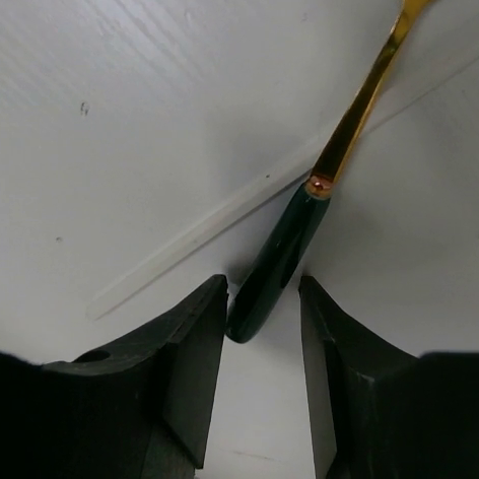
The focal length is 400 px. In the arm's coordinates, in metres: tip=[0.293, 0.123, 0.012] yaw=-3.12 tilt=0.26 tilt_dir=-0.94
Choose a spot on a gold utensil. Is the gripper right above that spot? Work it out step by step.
Gold utensil: at (284, 256)
Going straight down, the gripper lands at: (262, 283)
Offset right in the picture ~ 0.009 m
Offset up in the picture ~ 0.021 m
Picture right, in the arm's axes = (cos(yaw), sin(yaw)) = (cos(-3.12), sin(-3.12)) = (-1.000, -0.022)
Picture up, in the arm's axes = (-sin(yaw), cos(yaw)) = (0.022, -1.000)
Move = offset right * picture right + offset up * picture up = 0.009 * (-1.000, -0.022) + 0.021 * (0.022, -1.000) = (-0.009, -0.021) m
New position = tip + move = (0.293, 0.123) + (-0.009, -0.021) = (0.284, 0.102) m
Distance to move = sqrt((-0.009)**2 + (-0.021)**2) = 0.023 m
Lined up (within 0.02 m)? 0.023 >= 0.02, so no
